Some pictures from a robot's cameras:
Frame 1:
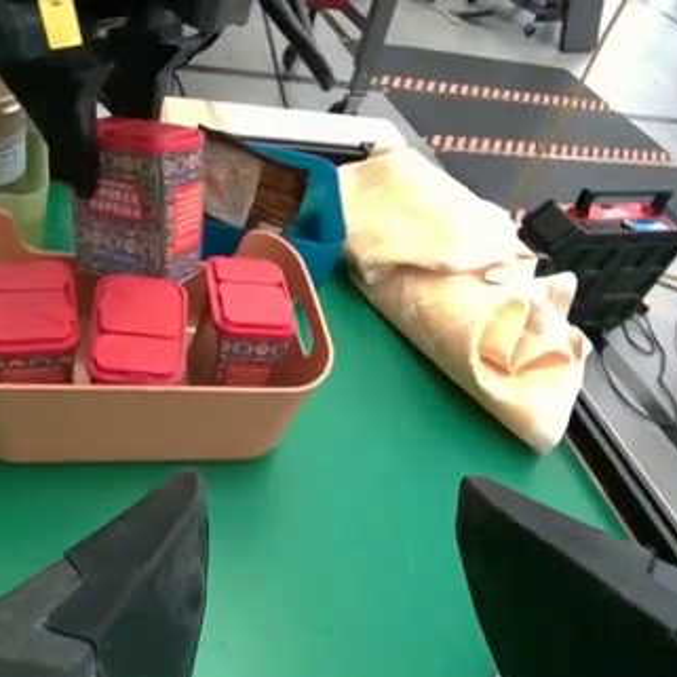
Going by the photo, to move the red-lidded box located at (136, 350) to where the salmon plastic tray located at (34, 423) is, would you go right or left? left
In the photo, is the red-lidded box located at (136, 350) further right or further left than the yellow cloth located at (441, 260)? left
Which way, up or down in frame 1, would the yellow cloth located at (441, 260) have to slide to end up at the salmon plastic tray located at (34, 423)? down
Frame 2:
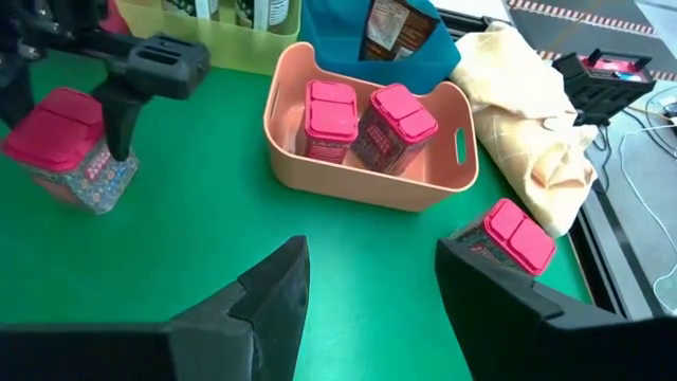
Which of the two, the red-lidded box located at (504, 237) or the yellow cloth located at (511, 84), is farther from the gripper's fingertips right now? the yellow cloth
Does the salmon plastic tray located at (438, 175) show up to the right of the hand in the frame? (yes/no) yes
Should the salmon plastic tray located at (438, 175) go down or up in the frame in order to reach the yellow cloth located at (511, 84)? up
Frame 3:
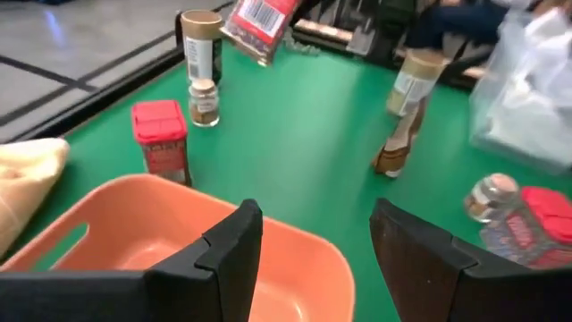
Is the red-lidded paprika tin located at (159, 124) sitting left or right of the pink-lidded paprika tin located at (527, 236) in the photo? left
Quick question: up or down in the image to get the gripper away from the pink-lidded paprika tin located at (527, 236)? up
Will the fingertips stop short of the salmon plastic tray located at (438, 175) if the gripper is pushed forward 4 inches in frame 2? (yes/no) yes
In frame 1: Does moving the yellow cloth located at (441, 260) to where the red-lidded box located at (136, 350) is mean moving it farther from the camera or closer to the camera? closer
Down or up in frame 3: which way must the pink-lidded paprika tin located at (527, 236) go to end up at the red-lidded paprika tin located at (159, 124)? up
